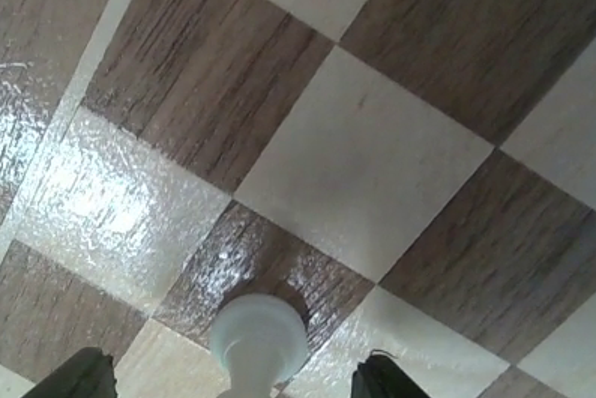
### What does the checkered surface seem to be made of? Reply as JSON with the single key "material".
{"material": "wood"}

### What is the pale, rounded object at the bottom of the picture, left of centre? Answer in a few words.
A white game piece, probably a chess pawn

### gap between jaw tips and the board seen at (352, 162) in meters?
Approximately 0.04 m.

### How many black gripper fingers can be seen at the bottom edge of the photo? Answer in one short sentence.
There are two black gripper fingers.

